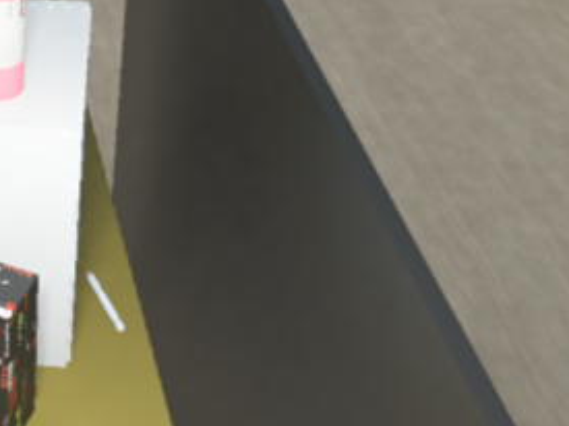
**Question:** Depth order question: does the point at x=387, y=338 come after the point at x=58, y=352 going away from the camera?
**Answer:** No

**Question:** Work out how far the point at x=387, y=338 is from the point at x=170, y=323.
**Answer:** Just about 0.96 metres.

**Question:** quick q: the point at x=54, y=263 farther from cam than the point at x=147, y=145?
**Answer:** No

